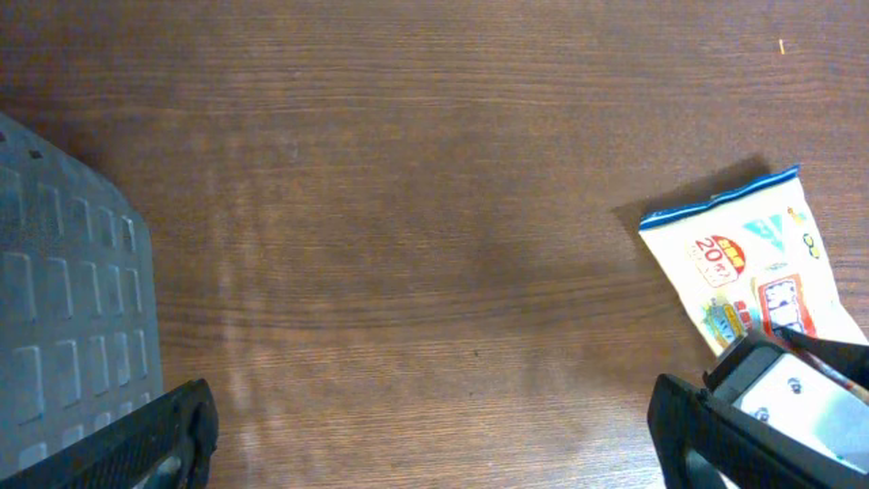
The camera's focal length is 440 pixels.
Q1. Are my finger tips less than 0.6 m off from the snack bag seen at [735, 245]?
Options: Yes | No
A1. Yes

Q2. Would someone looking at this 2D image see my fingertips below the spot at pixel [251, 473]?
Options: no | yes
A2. no

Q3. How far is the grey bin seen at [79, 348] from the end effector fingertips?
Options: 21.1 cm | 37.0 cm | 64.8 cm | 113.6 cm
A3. 21.1 cm

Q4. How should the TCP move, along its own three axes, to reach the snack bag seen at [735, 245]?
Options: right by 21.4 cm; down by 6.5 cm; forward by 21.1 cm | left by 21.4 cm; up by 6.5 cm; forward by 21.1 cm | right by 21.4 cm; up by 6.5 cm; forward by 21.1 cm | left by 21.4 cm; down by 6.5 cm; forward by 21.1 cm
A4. right by 21.4 cm; down by 6.5 cm; forward by 21.1 cm

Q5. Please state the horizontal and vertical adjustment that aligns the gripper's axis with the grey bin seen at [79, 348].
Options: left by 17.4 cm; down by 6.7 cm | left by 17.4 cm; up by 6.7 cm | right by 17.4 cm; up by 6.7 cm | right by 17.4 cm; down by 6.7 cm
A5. left by 17.4 cm; down by 6.7 cm

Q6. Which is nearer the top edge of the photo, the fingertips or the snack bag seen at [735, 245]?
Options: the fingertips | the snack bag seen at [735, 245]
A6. the snack bag seen at [735, 245]

